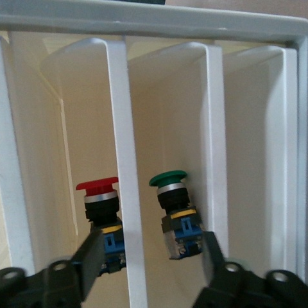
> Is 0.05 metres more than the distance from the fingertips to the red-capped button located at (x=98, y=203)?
no
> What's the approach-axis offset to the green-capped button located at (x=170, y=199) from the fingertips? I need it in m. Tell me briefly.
Roughly 0.067 metres.
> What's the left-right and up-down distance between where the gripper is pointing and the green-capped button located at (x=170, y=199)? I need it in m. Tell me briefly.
0.013 metres to the right and 0.017 metres up.
